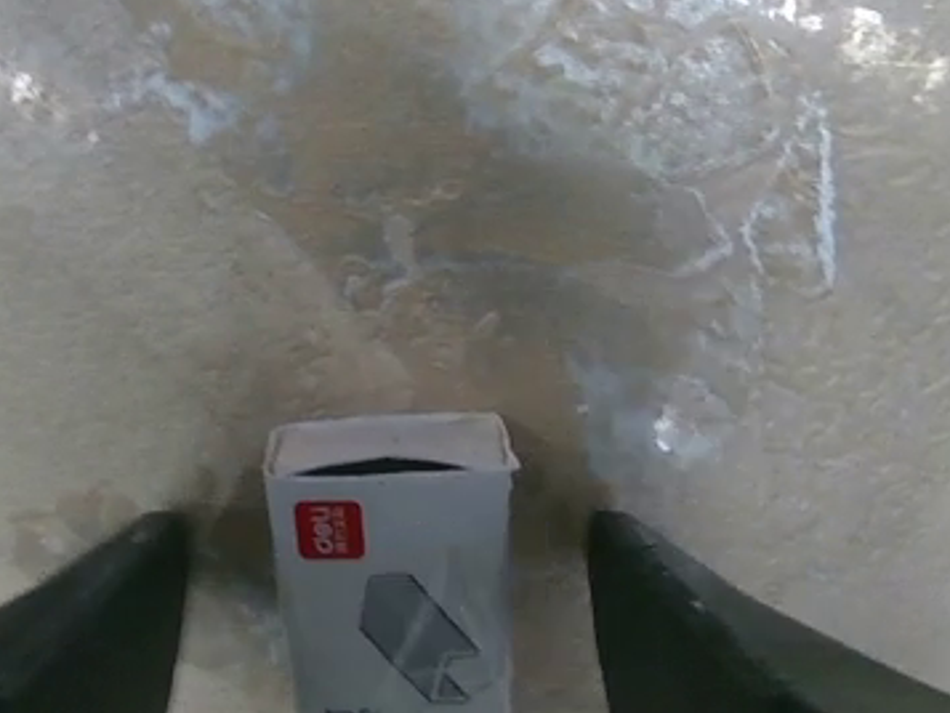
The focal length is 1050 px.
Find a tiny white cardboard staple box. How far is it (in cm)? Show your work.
Pixel: (389, 607)
Opposite edges: (282, 615), (510, 604)
Apparent size = √((510 - 282)² + (615 - 604)²) = 228 px
True size ≈ 3.0 cm
Distance from the camera = focal length × true size / apparent size = 1050 × 3.0 / 228 = 13.8 cm
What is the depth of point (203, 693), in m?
0.166
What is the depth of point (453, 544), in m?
0.133
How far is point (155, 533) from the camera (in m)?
0.134
